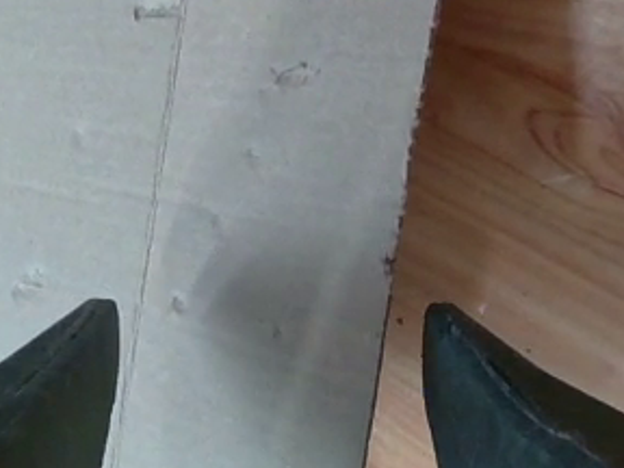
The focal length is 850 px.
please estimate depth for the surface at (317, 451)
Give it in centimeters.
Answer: 14.7 centimeters
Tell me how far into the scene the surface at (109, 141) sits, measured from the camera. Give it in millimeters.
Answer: 177 millimeters
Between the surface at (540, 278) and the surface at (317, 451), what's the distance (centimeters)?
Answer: 5.6 centimeters
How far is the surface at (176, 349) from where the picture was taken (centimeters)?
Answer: 16.5 centimeters
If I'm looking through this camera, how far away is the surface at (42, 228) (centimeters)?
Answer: 18.8 centimeters
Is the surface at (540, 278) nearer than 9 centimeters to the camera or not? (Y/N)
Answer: N
